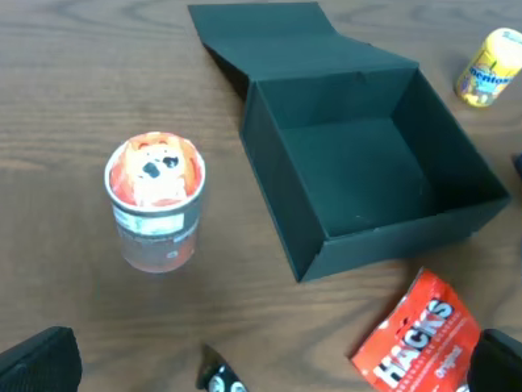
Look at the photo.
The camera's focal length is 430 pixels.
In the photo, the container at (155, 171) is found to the left of the gripper.
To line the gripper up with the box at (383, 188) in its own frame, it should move 0.12 metres to the right and 0.12 metres down.
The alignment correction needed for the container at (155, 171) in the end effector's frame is 0.08 metres to the left and 0.04 metres down.
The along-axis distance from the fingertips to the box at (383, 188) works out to 0.35 metres.
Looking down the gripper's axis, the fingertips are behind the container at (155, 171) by 0.21 metres.
